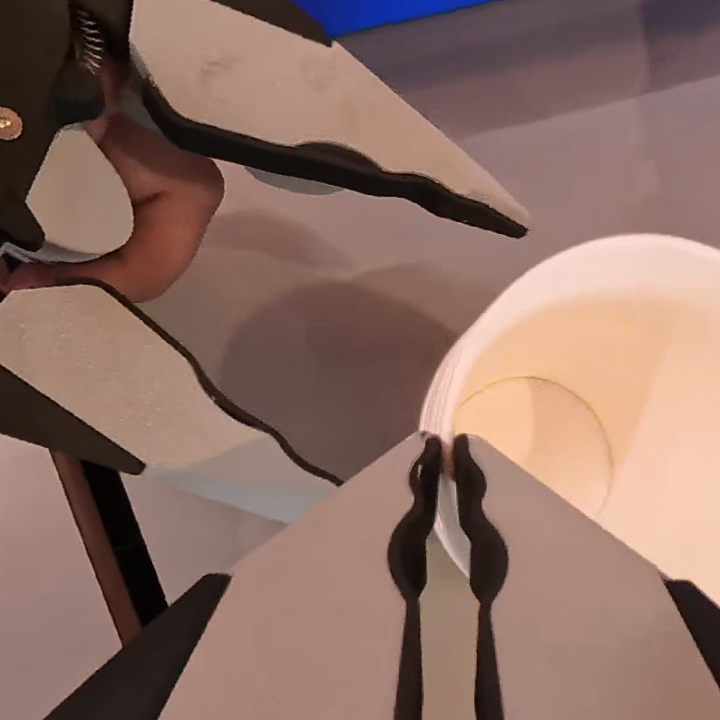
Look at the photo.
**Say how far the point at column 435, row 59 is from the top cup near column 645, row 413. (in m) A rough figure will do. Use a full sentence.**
A string stretched from the point at column 435, row 59 to the top cup near column 645, row 413 would measure 0.20 m.

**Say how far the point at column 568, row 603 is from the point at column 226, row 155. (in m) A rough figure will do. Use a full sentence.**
A string stretched from the point at column 568, row 603 to the point at column 226, row 155 would measure 0.13 m.

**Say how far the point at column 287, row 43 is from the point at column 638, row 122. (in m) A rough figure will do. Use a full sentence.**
A string stretched from the point at column 287, row 43 to the point at column 638, row 122 would measure 0.20 m.

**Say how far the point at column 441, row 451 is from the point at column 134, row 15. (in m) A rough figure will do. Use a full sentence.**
A string stretched from the point at column 441, row 451 to the point at column 134, row 15 would measure 0.11 m.

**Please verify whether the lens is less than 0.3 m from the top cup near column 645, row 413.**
yes

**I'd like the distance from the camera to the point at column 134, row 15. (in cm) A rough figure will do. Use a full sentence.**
Relative to the camera, the point at column 134, row 15 sits at a depth of 17 cm.

